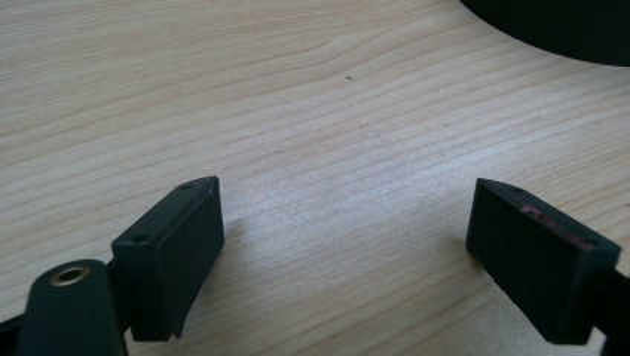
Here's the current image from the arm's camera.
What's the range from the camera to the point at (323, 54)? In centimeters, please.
around 14.9 centimeters
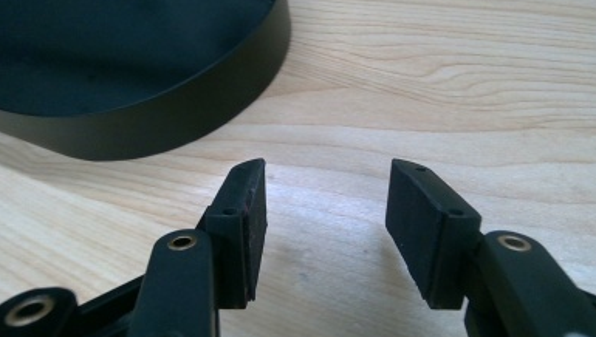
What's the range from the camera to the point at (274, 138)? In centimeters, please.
around 14.3 centimeters
